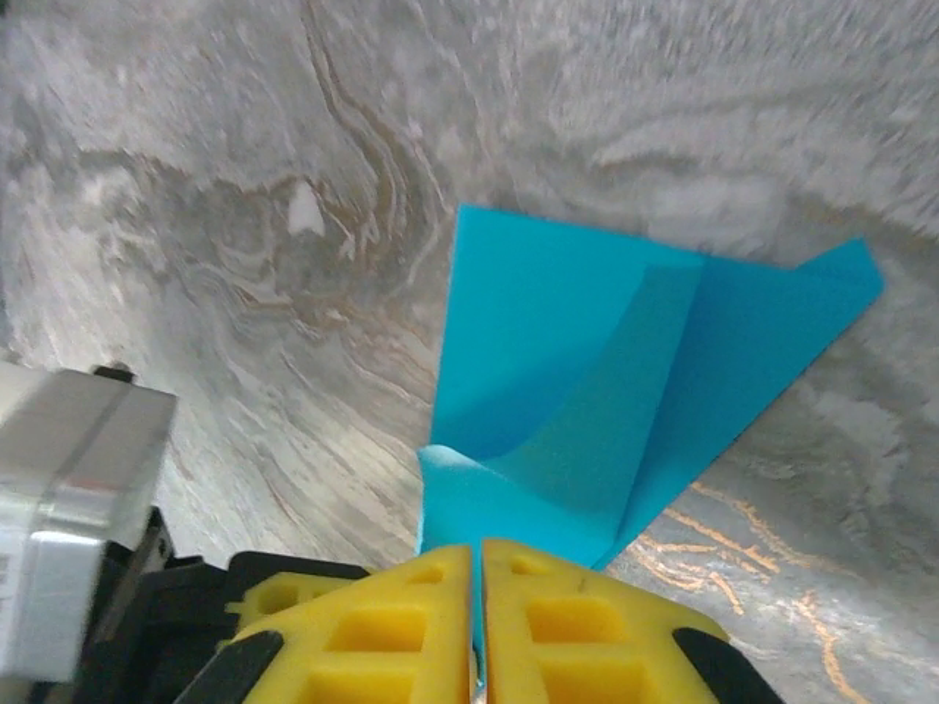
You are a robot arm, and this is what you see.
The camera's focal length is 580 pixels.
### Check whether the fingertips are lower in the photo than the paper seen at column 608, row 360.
Yes.

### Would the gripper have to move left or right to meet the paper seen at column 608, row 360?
Right.

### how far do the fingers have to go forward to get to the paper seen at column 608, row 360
0.038 meters.

